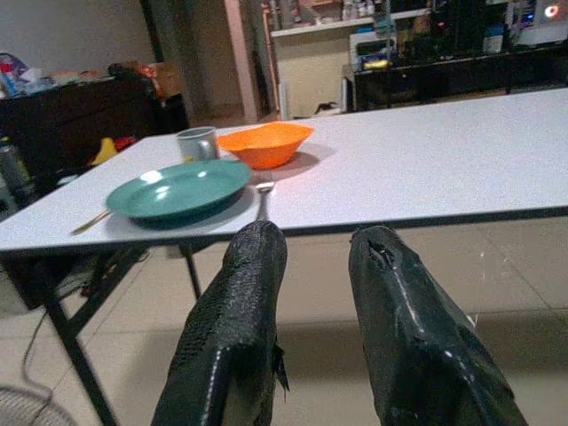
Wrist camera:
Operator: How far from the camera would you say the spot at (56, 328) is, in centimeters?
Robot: About 61.3 cm.
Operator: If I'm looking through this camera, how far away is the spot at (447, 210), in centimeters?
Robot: About 44.5 cm.
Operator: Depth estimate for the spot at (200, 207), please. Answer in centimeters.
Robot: About 48.0 cm.
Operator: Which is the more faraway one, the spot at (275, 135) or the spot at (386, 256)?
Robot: The spot at (275, 135).
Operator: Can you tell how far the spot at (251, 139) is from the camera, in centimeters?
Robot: About 71.1 cm.
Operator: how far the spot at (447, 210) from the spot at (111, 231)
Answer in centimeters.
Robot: About 44.4 cm.
